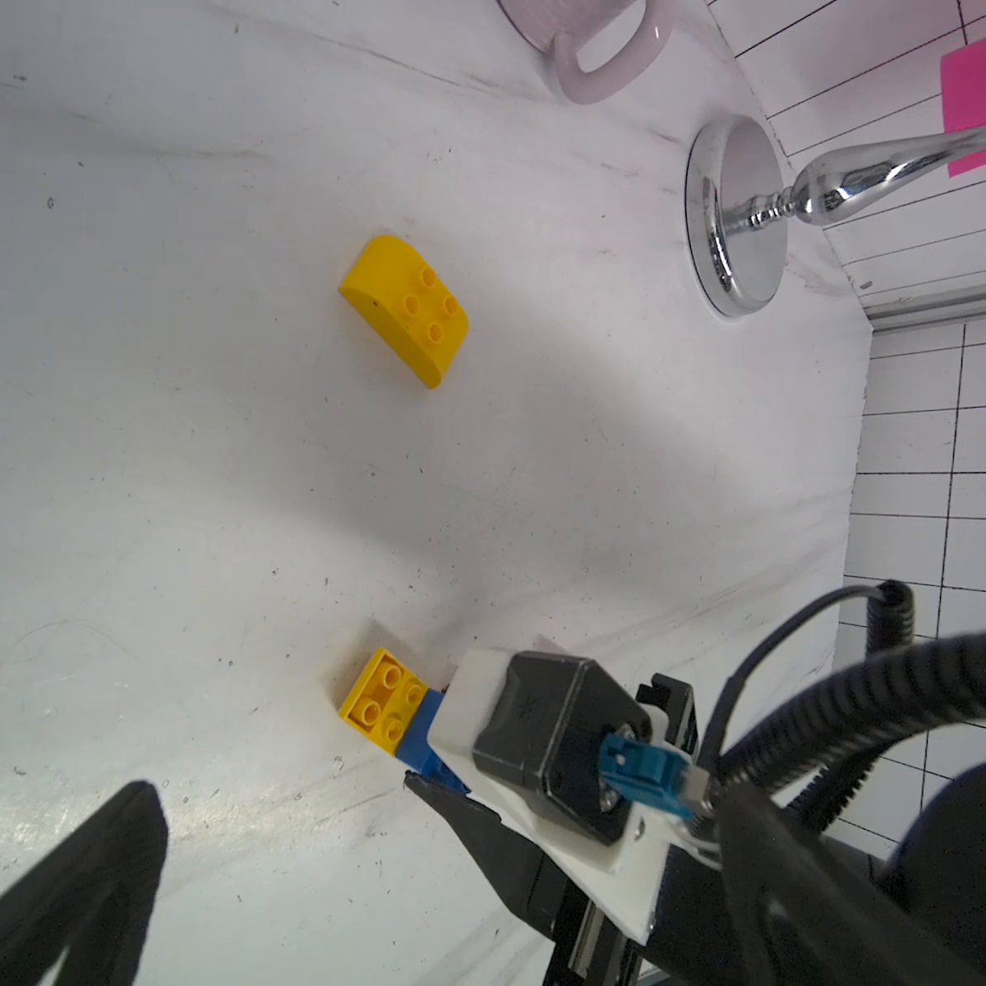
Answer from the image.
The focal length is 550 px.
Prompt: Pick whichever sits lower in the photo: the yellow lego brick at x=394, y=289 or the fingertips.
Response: the fingertips

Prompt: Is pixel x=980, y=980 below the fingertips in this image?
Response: yes

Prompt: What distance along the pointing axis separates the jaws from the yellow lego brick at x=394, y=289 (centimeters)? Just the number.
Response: 19.6

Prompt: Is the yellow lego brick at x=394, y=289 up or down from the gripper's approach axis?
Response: up

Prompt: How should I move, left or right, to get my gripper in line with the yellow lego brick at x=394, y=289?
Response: left

